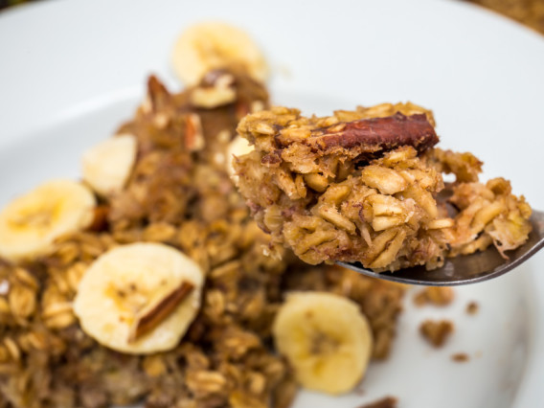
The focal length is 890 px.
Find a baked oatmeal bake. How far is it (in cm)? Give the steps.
Location: (373, 189)
Opposite edges: (238, 160), (528, 223)
Span in the image = sqrt((528 - 238)**2 + (223 - 160)**2) = 297 px
Real span ~ 5.5 cm
Depth = focal length * real span / span in the image = 890 * 5.5 / 297 = 16.5 cm
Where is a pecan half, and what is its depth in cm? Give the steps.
Location: (375, 133)
Opposite edges: (276, 141), (433, 129)
Span in the image = sqrt((433 - 276)**2 + (141 - 129)**2) = 157 px
Real span ~ 2.9 cm
Depth = focal length * real span / span in the image = 890 * 2.9 / 157 = 16.4 cm
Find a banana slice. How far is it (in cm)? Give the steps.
Location: (139, 298)
Opposite edges: (76, 315), (203, 279)
Span in the image = sqrt((203 - 76)**2 + (315 - 279)**2) = 132 px
Real span ~ 3.0 cm
Depth = focal length * real span / span in the image = 890 * 3.0 / 132 = 20.2 cm
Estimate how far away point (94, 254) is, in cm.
21.1
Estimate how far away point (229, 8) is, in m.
0.272
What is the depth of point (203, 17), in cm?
27.2
